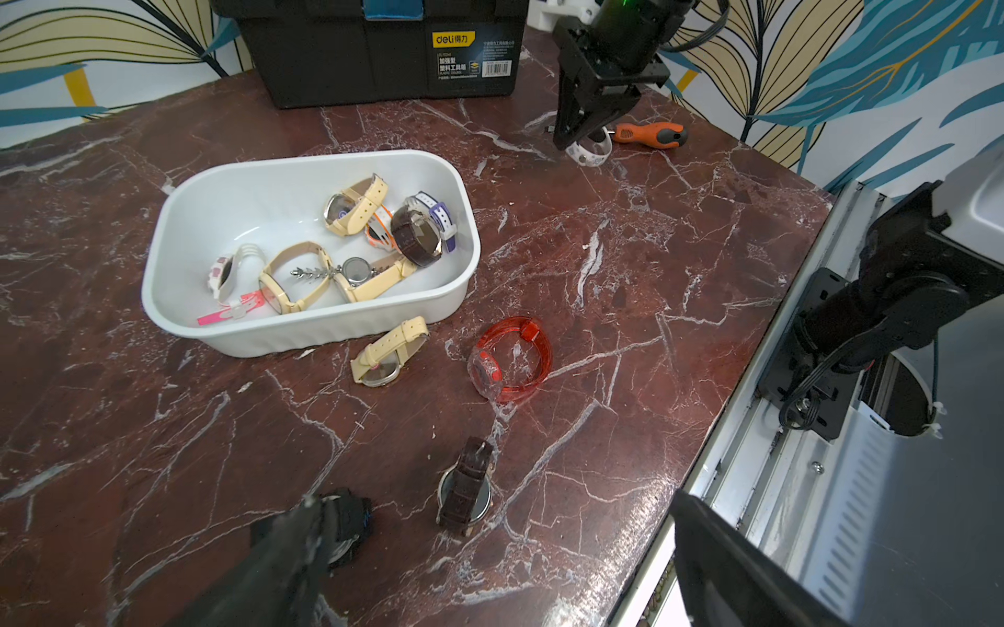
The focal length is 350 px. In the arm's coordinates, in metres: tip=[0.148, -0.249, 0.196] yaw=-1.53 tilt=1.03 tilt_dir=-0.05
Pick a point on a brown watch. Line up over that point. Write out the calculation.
Brown watch: at (466, 484)
Going straight down, the gripper lands at: (466, 532)
Error right in the image ≈ -0.003 m
Error up in the image ≈ 0.022 m
Image right, in the arm's axes = (cos(yaw), sin(yaw)) = (cos(-1.53), sin(-1.53)) = (0.041, -0.999)
Image up, in the arm's axes = (-sin(yaw), cos(yaw)) = (0.999, 0.041)
Move = error right × image right + error up × image up = -0.003 × (0.041, -0.999) + 0.022 × (0.999, 0.041) = (0.022, 0.004) m
Target = tip + move = (0.148, -0.249) + (0.022, 0.004) = (0.170, -0.245) m
Distance to move = √(0.022² + 0.004²) = 0.022 m
Lined up before the move (within 0.02 m)? 0.022 ≥ 0.02, so no
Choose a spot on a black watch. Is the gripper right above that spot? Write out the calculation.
Black watch: at (349, 521)
Going straight down, the gripper lands at: (466, 532)
Error right in the image ≈ -0.072 m
Error up in the image ≈ 0.005 m
Image right, in the arm's axes = (cos(yaw), sin(yaw)) = (cos(-1.53), sin(-1.53)) = (0.041, -0.999)
Image up, in the arm's axes = (-sin(yaw), cos(yaw)) = (0.999, 0.041)
Move = error right × image right + error up × image up = -0.072 × (0.041, -0.999) + 0.005 × (0.999, 0.041) = (0.002, 0.072) m
Target = tip + move = (0.148, -0.249) + (0.002, 0.072) = (0.150, -0.177) m
Distance to move = √(0.002² + 0.072²) = 0.072 m
Lined up (within 0.02 m)? 0.072 ≥ 0.02, so no
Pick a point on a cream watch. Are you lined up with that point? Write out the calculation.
Cream watch: at (388, 353)
Going straight down, the gripper lands at: (466, 532)
Error right in the image ≈ -0.067 m
Error up in the image ≈ 0.114 m
Image right, in the arm's axes = (cos(yaw), sin(yaw)) = (cos(-1.53), sin(-1.53)) = (0.041, -0.999)
Image up, in the arm's axes = (-sin(yaw), cos(yaw)) = (0.999, 0.041)
Move = error right × image right + error up × image up = -0.067 × (0.041, -0.999) + 0.114 × (0.999, 0.041) = (0.111, 0.072) m
Target = tip + move = (0.148, -0.249) + (0.111, 0.072) = (0.259, -0.177) m
Distance to move = √(0.111² + 0.072²) = 0.132 m
Lined up (within 0.02 m)? 0.132 ≥ 0.02, so no
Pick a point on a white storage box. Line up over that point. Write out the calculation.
White storage box: at (304, 333)
Going straight down, the gripper lands at: (466, 532)
Error right in the image ≈ -0.135 m
Error up in the image ≈ 0.129 m
Image right, in the arm's axes = (cos(yaw), sin(yaw)) = (cos(-1.53), sin(-1.53)) = (0.041, -0.999)
Image up, in the arm's axes = (-sin(yaw), cos(yaw)) = (0.999, 0.041)
Move = error right × image right + error up × image up = -0.135 × (0.041, -0.999) + 0.129 × (0.999, 0.041) = (0.123, 0.140) m
Target = tip + move = (0.148, -0.249) + (0.123, 0.140) = (0.271, -0.109) m
Distance to move = √(0.123² + 0.140²) = 0.186 m
Lined up before the move (within 0.02 m)? 0.186 ≥ 0.02, so no
